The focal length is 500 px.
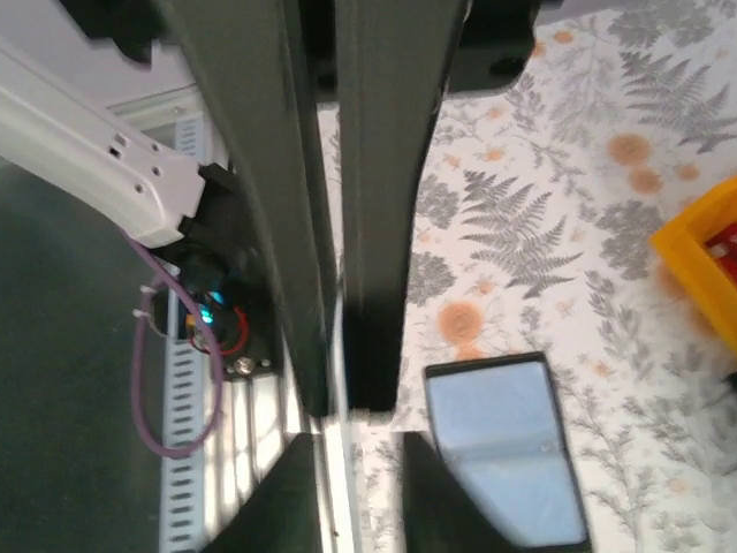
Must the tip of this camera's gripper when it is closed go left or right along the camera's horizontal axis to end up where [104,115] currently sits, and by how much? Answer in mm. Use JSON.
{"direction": "left", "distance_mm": 171}

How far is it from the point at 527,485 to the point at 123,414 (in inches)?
14.56

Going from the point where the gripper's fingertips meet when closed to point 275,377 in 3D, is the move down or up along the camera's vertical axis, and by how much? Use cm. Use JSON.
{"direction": "down", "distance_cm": 5.9}

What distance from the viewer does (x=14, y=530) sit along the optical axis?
0.43 metres

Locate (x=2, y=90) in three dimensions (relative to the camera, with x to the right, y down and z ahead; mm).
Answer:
(-203, -103, 267)

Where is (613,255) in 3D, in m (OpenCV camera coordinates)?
(0.224, -0.020, 0.458)

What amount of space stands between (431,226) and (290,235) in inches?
17.60

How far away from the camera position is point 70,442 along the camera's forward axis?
0.46 metres

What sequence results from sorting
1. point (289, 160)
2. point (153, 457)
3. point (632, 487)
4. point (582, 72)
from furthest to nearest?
point (582, 72) > point (153, 457) > point (632, 487) > point (289, 160)

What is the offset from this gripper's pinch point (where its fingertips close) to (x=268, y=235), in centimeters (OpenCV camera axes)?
(-1.2, -4.0, -3.1)

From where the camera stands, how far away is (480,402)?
42.1cm

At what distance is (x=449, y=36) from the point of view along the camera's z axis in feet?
0.20

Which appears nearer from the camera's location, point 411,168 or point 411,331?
point 411,168

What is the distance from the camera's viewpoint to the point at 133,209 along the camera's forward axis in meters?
0.33

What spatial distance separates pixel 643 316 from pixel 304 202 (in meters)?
0.44

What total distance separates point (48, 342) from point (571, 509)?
52.5cm

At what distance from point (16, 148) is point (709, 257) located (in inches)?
19.53

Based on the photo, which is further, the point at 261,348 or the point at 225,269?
the point at 261,348

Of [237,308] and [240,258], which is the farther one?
[237,308]

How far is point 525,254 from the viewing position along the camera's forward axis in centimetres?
47.3

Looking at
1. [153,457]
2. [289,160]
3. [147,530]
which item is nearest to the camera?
[289,160]

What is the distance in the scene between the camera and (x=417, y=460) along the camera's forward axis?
0.257ft

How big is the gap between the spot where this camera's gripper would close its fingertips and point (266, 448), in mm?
367

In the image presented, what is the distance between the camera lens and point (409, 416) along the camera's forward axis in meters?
0.42

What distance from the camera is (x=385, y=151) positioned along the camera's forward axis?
6.2 centimetres

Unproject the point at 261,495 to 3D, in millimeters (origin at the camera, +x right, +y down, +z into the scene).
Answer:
(-14, 30, 66)

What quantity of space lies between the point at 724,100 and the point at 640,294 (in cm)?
24.1
